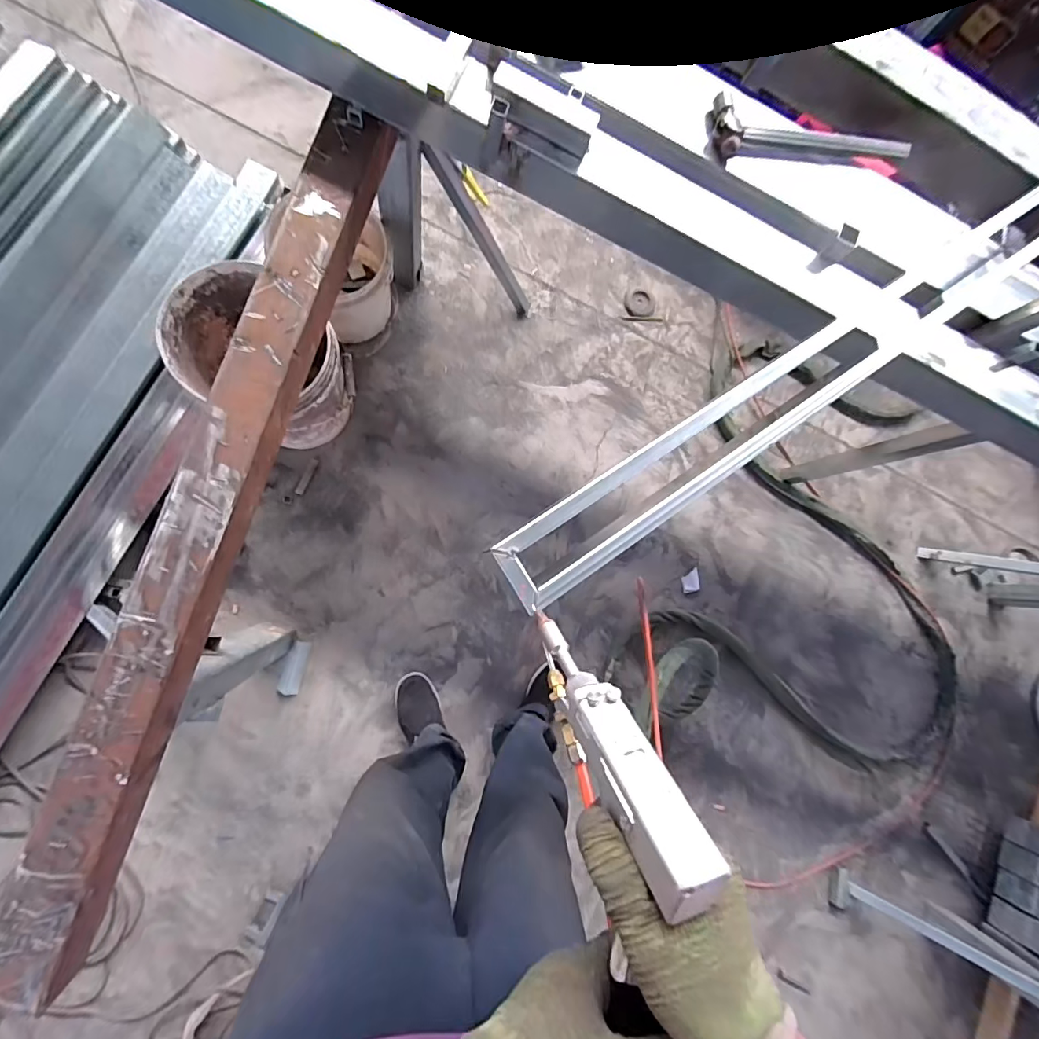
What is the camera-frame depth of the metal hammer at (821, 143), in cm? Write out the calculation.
Edges: (711, 105), (907, 158)
Real size parallel to the image plane ≈ 31.6 cm
Apparent size = √((907 - 711)² + (158 - 105)²) = 203 px
Focal length ≈ 480 px
Distance = focal length × real size / apparent size = 480 × 31.6 / 203 = 74.7 cm
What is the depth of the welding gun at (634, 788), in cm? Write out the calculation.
Edges: (543, 615), (705, 911)
Real size parallel to the image plane ≈ 24.4 cm
Apparent size = √((705 - 543)² + (911 - 615)²) = 337 px
Distance = focal length × real size / apparent size = 480 × 24.4 / 337 = 34.8 cm
